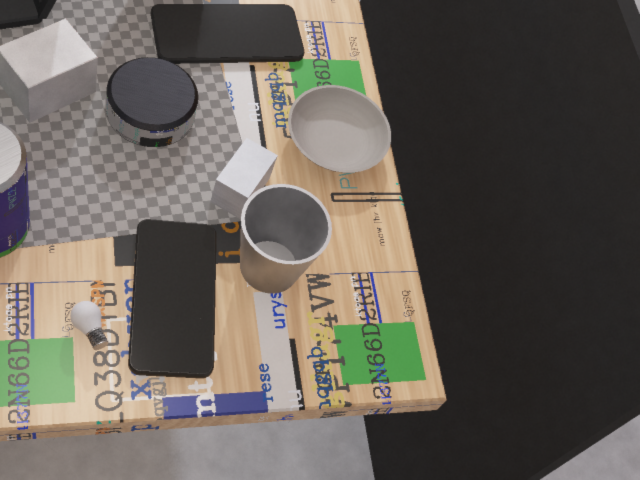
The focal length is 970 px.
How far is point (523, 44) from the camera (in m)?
1.140
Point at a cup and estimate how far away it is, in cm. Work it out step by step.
Location: (281, 236)
Opposite edges: (286, 184), (286, 289)
Span in the image = 289 − 184 = 105 px
Real span ≈ 9.3 cm
Depth = focal length × real span ÷ span in the image = 970 × 9.3 ÷ 105 = 85.9 cm
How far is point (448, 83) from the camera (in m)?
1.352
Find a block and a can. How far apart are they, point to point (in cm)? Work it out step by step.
Block: pixel (243, 177), depth ≈ 87.6 cm
Can: pixel (151, 102), depth ≈ 89.7 cm
Offset across the image ≈ 11.2 cm
Depth offset = 89.7 − 87.6 = 2.1 cm
Total distance = √(offset across the image² + depth offset²) = √(11.2² + 2.1²) = 11.4 cm
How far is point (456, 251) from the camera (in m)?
1.337
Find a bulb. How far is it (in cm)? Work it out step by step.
Location: (89, 323)
Opposite edges: (79, 302), (101, 348)
Span in the image = √((101 − 79)² + (348 − 302)²) = 51 px
Real span ≈ 4.2 cm
Depth = focal length × real span ÷ span in the image = 970 × 4.2 ÷ 51 = 79.9 cm
